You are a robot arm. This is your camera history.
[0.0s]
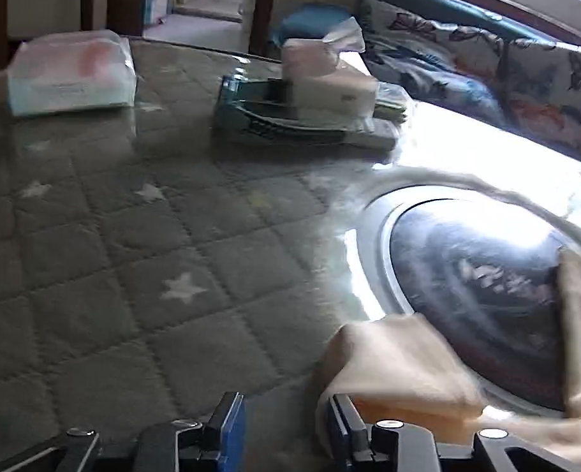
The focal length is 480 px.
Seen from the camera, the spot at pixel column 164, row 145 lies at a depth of 15.1 inches.
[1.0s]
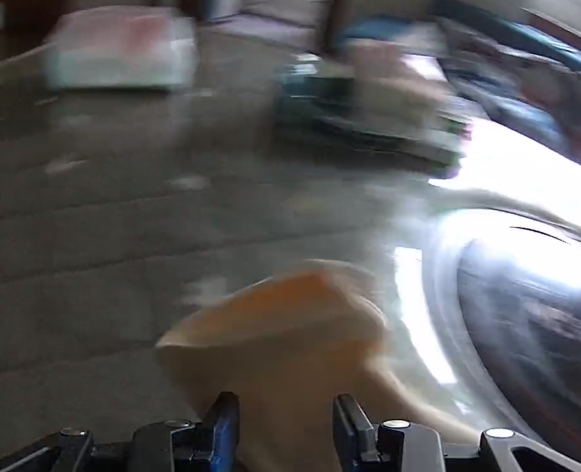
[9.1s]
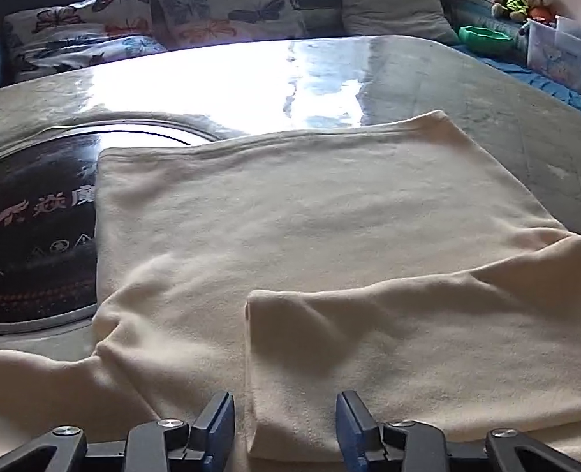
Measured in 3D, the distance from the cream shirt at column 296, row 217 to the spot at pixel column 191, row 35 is 70.6 inches.
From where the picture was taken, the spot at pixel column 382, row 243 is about 10.1 inches away.
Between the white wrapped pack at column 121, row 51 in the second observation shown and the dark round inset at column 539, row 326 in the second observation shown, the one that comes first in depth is the dark round inset.
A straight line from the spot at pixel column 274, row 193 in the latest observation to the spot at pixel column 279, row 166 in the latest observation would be 1.4 inches long.
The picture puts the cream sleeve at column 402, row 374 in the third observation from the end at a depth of 7.1 inches.
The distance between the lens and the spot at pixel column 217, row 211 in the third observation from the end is 12.7 inches.
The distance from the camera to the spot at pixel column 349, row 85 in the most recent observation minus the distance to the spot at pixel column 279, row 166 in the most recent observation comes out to 6.5 inches.
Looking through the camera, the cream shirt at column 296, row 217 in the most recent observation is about 10.7 inches away.
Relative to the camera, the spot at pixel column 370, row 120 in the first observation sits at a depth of 17.9 inches.
